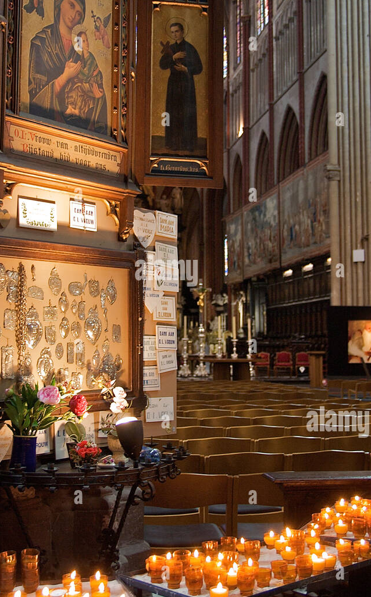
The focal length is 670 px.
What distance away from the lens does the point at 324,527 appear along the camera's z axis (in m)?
3.40

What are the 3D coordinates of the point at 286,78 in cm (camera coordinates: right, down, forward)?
(380, -825, 2523)

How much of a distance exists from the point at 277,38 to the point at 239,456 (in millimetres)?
24054

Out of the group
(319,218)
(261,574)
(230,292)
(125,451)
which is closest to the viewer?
(261,574)

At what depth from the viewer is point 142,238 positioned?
181 inches

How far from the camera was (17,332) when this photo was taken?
3810 mm

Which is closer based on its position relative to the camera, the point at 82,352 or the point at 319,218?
the point at 82,352

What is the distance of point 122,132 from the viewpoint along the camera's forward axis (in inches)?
177

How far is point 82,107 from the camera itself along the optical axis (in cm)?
429

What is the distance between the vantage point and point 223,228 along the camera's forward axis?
3507 cm

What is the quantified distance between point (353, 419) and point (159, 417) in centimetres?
325

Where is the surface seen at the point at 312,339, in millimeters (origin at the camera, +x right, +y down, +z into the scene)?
(4180, 1340, 22208)

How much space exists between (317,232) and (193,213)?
20.3 meters

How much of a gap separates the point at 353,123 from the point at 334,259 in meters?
3.97

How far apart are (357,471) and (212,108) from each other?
8.96ft

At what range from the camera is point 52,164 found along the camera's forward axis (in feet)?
13.2

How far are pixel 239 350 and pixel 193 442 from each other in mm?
16212

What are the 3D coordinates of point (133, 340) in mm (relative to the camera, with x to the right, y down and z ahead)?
(-346, 278, 4441)

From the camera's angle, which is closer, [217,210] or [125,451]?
[125,451]

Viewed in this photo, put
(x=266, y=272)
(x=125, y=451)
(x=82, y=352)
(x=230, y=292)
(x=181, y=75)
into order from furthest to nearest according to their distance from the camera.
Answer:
(x=230, y=292)
(x=266, y=272)
(x=181, y=75)
(x=82, y=352)
(x=125, y=451)

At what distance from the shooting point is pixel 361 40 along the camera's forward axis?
64.0ft

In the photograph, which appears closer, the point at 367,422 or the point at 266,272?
the point at 367,422

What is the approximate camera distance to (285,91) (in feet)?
82.7
